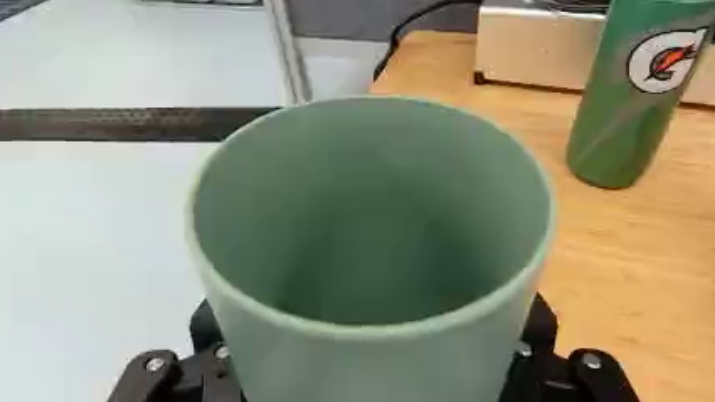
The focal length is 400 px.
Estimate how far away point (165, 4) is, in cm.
301.0
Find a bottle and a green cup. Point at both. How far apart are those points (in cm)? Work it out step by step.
Bottle: pixel (667, 7), depth ≈ 27.4 cm
Green cup: pixel (370, 234), depth ≈ 13.0 cm
Offset in the image plane ≈ 24.3 cm
Depth offset = 27.4 − 13.0 = 14.4 cm
Total distance = √(offset in the image plane² + depth offset²) = √(24.3² + 14.4²) = 28.2 cm
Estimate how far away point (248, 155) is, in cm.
9.9
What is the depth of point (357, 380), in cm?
6.4
